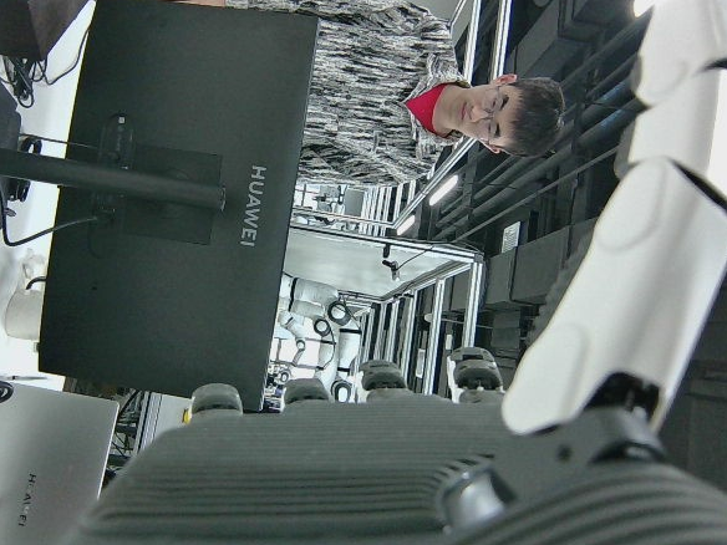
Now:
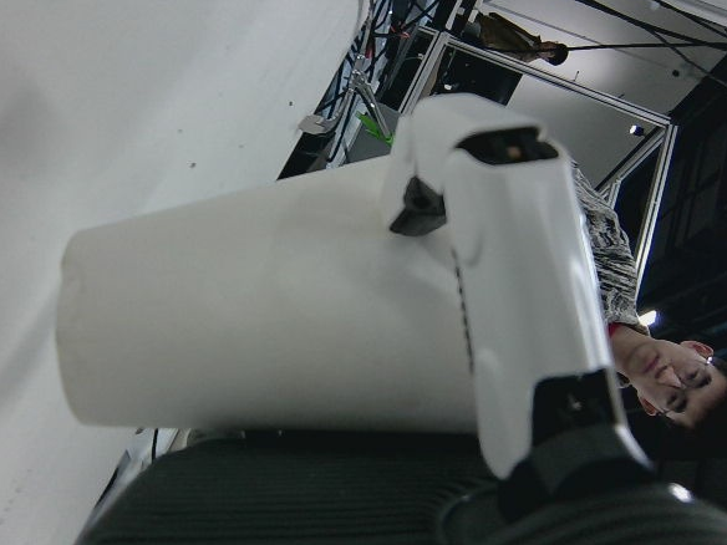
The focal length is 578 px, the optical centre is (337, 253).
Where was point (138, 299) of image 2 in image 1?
out of view
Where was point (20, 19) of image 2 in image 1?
out of view
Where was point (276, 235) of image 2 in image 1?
out of view
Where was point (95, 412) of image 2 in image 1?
out of view
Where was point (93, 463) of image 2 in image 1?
out of view
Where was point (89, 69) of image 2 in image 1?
out of view
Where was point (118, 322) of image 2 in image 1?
out of view
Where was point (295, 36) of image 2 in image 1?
out of view
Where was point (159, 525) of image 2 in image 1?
on the gripper
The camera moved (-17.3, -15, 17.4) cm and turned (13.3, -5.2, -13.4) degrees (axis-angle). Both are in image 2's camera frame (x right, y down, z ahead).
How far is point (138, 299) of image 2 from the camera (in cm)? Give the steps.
Same point in image 1: out of view, so can't triangulate
Depth: about 13.2 cm
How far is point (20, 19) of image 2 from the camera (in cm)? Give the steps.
Same point in image 1: out of view, so can't triangulate
Depth: about 17.3 cm
